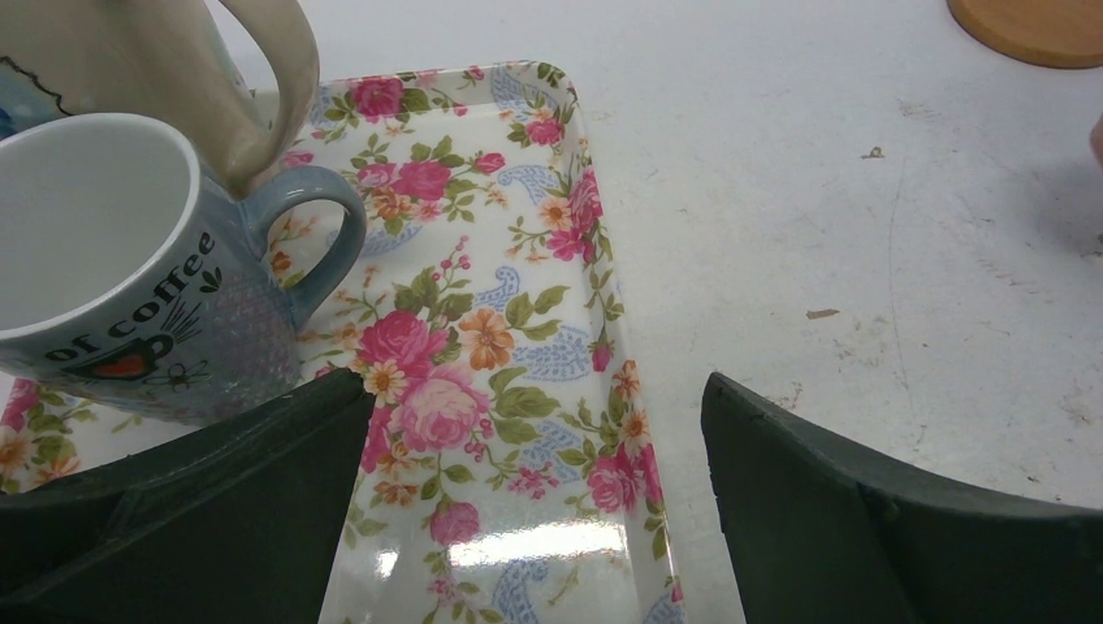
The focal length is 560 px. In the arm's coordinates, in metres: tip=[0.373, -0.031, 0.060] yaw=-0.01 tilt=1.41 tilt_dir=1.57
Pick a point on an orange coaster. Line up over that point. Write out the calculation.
Orange coaster: pixel (1043, 31)
Where the gripper would land: (537, 441)
Error right in the image ≈ 0.251 m
Error up in the image ≈ 0.208 m
Image right, in the arm's axes = (cos(yaw), sin(yaw)) = (cos(-0.01), sin(-0.01)) = (1.000, -0.010)
Image up, in the arm's axes = (-sin(yaw), cos(yaw)) = (0.010, 1.000)
Move = error right × image right + error up × image up = 0.251 × (1.000, -0.010) + 0.208 × (0.010, 1.000) = (0.253, 0.205) m
New position = tip + move = (0.373, -0.031) + (0.253, 0.205) = (0.626, 0.174) m
Distance to move = √(0.253² + 0.205²) = 0.326 m
Lined up already (within 0.02 m)? 0.326 ≥ 0.02, so no
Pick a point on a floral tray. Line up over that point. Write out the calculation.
Floral tray: pixel (507, 519)
Where the gripper would land: (537, 441)
Error right in the image ≈ -0.009 m
Error up in the image ≈ -0.026 m
Image right, in the arm's axes = (cos(yaw), sin(yaw)) = (cos(-0.01), sin(-0.01)) = (1.000, -0.010)
Image up, in the arm's axes = (-sin(yaw), cos(yaw)) = (0.010, 1.000)
Move = error right × image right + error up × image up = -0.009 × (1.000, -0.010) + (-0.026) × (0.010, 1.000) = (-0.009, -0.026) m
New position = tip + move = (0.373, -0.031) + (-0.009, -0.026) = (0.364, -0.057) m
Distance to move = √((-0.009)² + (-0.026)²) = 0.028 m
Lined up already (within 0.02 m)? 0.028 ≥ 0.02, so no
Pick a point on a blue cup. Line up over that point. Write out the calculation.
Blue cup: pixel (151, 319)
Where the gripper would land: (537, 441)
Error right in the image ≈ -0.086 m
Error up in the image ≈ 0.003 m
Image right, in the arm's axes = (cos(yaw), sin(yaw)) = (cos(-0.01), sin(-0.01)) = (1.000, -0.010)
Image up, in the arm's axes = (-sin(yaw), cos(yaw)) = (0.010, 1.000)
Move = error right × image right + error up × image up = -0.086 × (1.000, -0.010) + 0.003 × (0.010, 1.000) = (-0.086, 0.004) m
New position = tip + move = (0.373, -0.031) + (-0.086, 0.004) = (0.287, -0.027) m
Distance to move = √((-0.086)² + 0.004²) = 0.086 m
Lined up already (within 0.02 m)? 0.086 ≥ 0.02, so no
